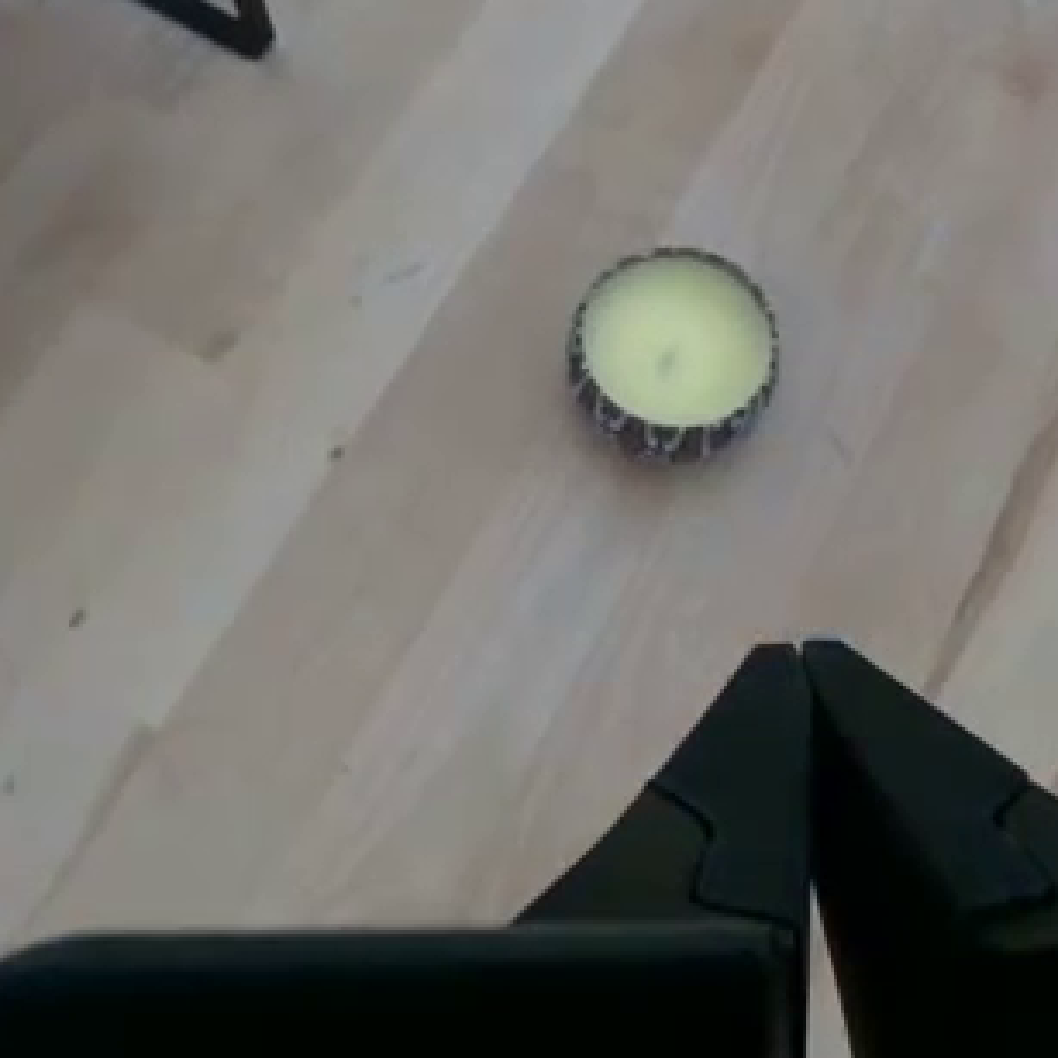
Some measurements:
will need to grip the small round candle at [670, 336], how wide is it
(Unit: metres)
0.059m
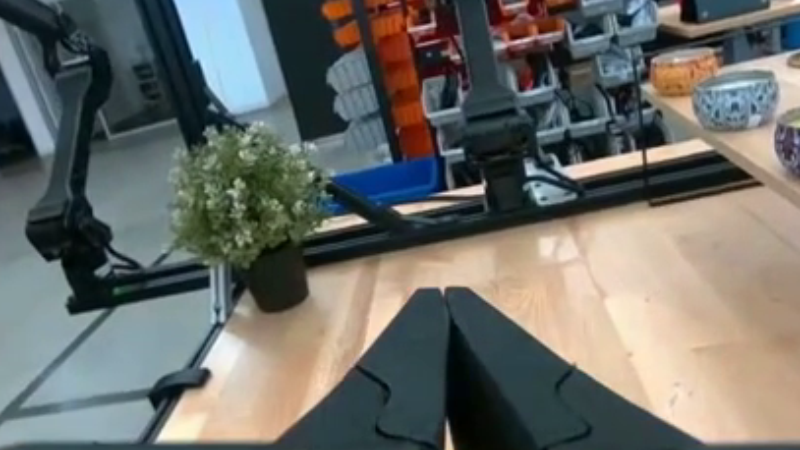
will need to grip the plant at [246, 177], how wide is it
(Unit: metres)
0.158m
